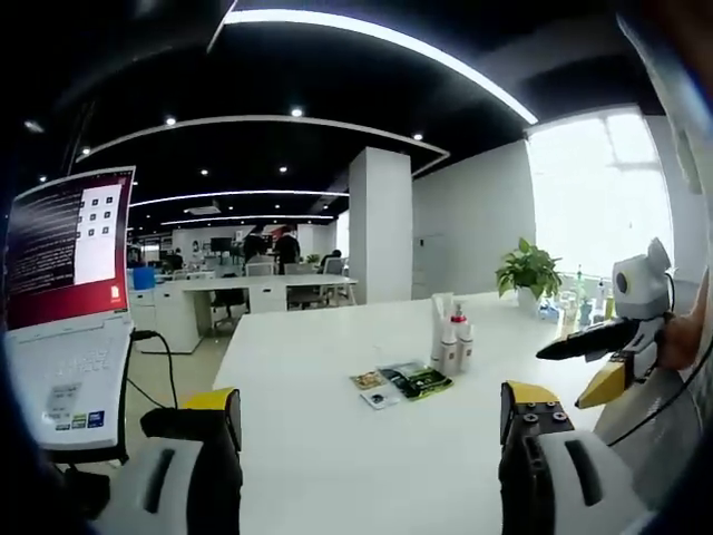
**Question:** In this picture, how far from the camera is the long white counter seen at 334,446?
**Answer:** 27.7 cm.

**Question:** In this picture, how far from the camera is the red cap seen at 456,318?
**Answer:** 50.1 cm.

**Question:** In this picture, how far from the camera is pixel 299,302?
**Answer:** 287.7 cm.

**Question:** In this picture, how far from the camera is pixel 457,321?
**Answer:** 49.8 cm.

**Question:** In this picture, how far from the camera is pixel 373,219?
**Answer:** 293.6 cm.

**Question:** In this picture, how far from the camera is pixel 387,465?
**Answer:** 24.0 cm.

